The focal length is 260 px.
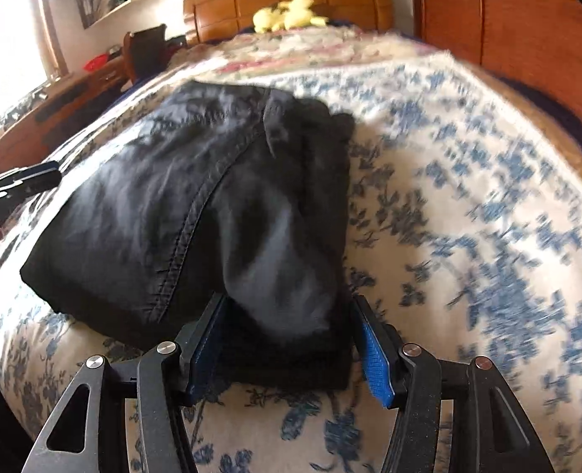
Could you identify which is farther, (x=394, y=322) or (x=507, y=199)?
(x=507, y=199)

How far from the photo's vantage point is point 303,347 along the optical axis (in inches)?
4.12

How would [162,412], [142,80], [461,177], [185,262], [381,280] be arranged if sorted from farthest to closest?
[142,80], [461,177], [381,280], [185,262], [162,412]

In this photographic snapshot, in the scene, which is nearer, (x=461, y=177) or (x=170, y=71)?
(x=461, y=177)

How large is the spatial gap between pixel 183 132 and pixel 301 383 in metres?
0.197

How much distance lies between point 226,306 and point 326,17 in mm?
1833

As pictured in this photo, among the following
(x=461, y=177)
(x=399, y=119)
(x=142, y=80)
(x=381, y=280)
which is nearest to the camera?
(x=381, y=280)

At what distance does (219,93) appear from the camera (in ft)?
0.780

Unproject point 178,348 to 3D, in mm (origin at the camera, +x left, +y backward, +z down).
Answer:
(37, -73, 37)

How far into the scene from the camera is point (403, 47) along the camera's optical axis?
551mm

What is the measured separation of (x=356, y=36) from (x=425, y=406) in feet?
4.875

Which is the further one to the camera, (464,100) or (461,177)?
(464,100)

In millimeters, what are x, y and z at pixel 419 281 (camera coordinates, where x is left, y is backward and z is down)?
(-82, -147, 29)

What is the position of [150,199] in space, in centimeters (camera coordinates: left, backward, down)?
(8.3, -13.5, -2.2)

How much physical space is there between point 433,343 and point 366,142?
0.238 metres

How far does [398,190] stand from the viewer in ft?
0.718

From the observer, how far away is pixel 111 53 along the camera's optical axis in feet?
4.342

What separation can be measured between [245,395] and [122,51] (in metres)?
2.547

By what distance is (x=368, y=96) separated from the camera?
1.238 ft

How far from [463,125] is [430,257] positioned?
0.253 m

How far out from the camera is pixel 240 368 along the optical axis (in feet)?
0.383

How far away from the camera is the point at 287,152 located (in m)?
0.164

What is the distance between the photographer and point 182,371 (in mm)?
67
